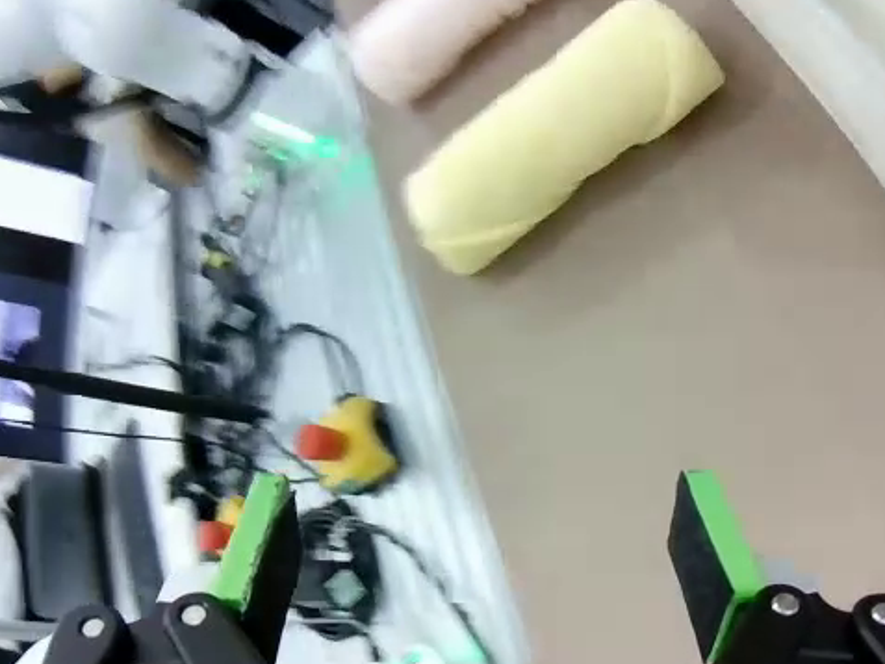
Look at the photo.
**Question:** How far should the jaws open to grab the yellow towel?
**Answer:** 7.3 centimeters

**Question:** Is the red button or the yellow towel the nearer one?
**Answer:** the yellow towel

